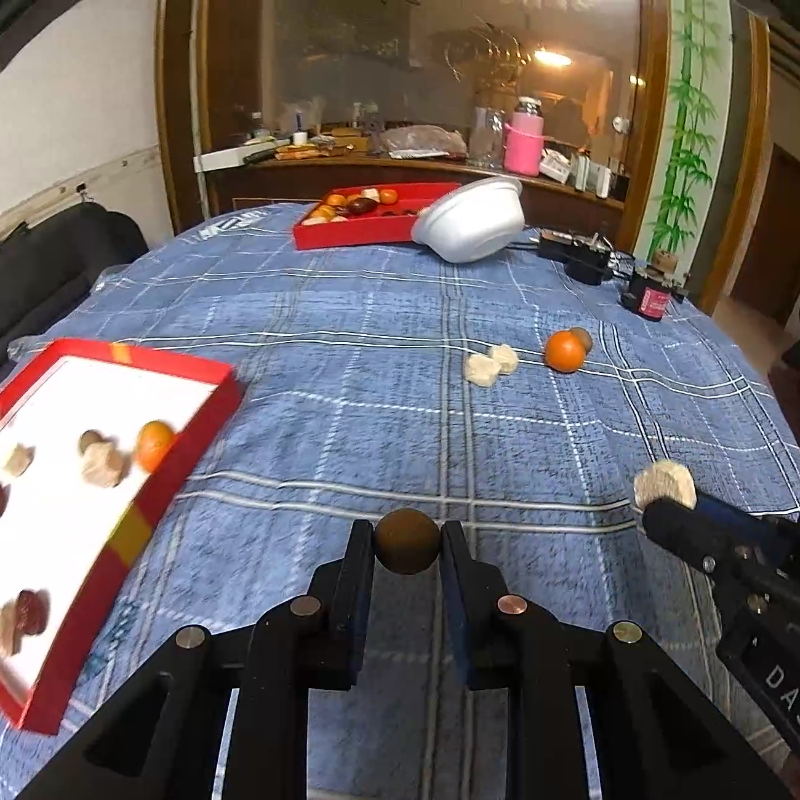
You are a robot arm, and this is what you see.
The orange at (565, 354) — depth?
(a) 55.4 cm (b) 18.8 cm (c) 27.0 cm (d) 38.7 cm
Answer:
c
Quick check: width of the small round brown fruit at (404, 537)? Give it in cm.
Answer:
2.0 cm
Q: distance between the red-rimmed white tray at (93, 537) and the small round brown fruit at (404, 537)?
(a) 10.8 cm (b) 18.8 cm (c) 6.3 cm (d) 3.6 cm
Answer:
b
Say which is nearer to the lens: the small round brown fruit at (404, 537) or the white bowl at (480, 218).
(a) the white bowl (b) the small round brown fruit
Answer:
b
